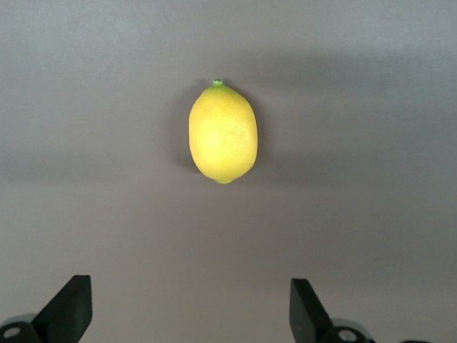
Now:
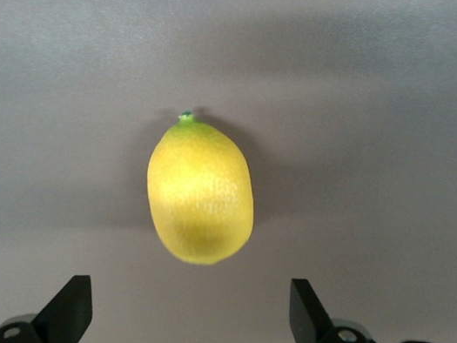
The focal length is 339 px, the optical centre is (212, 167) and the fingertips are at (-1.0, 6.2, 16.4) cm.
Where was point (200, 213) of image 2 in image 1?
[225, 140]
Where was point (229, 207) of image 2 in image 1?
[243, 138]
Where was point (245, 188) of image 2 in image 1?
[254, 129]
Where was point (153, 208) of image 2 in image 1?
[192, 138]
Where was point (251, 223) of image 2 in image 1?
[255, 153]
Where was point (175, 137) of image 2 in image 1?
[211, 93]
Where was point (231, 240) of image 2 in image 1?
[242, 162]
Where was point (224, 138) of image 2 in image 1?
[242, 98]
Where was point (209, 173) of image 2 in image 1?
[233, 115]
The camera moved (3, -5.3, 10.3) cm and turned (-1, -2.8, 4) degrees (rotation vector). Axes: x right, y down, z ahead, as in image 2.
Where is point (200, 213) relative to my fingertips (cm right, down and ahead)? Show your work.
In image 1: (225, 140)
Lens distortion: small
With the camera's turn undone = (225, 140) rotated by (1, 2.8, -4) degrees = (240, 133)
Parallax in y = 133 - 213 = -80 px
Pixels from centre = 133 - 167 = -34 px
Depth = (focal length * move down - pixels from centre * move ahead) / parallax = (339 * (-5.3) - (-34) * 10.3) / (-80) = (-1796.7 - (-350.2)) / (-80) = -1446.5 / (-80) = 18.1 cm
Right of the camera = (x - centre x) * depth / focal length = (200 - 212) * 18.1 / 339 = -0.6 cm
Down from the camera = (y - centre y) * depth / focal length = (213 - 167) * 18.1 / 339 = 2.5 cm
Offset = (right, down, depth) - fingertips = (-0.6, 2.5, 18.1) - (-1.0, 6.2, 16.4) = (0.4, -3.7, 1.7) cm
Between the fingers? no
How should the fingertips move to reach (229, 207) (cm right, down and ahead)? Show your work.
In image 1: (243, 138)
Lens distortion: small
With the camera's turn undone = (243, 138) rotated by (1, 2.8, -4) degrees = (258, 129)
Parallax in y = 129 - 207 = -78 px
Pixels from centre = 129 - 167 = -38 px
Depth = (focal length * move down - pixels from centre * move ahead) / parallax = (339 * (-5.3) - (-38) * 10.3) / (-78) = (-1796.7 - (-391.4)) / (-78) = -1405.3 / (-78) = 18.0 cm
Right of the camera = (x - centre x) * depth / focal length = (229 - 212) * 18.0 / 339 = 0.9 cm
Down from the camera = (y - centre y) * depth / focal length = (207 - 167) * 18.0 / 339 = 2.1 cm
Offset = (right, down, depth) - fingertips = (0.9, 2.1, 18.0) - (-1.0, 6.2, 16.4) = (1.9, -4.1, 1.6) cm
Between the fingers? no
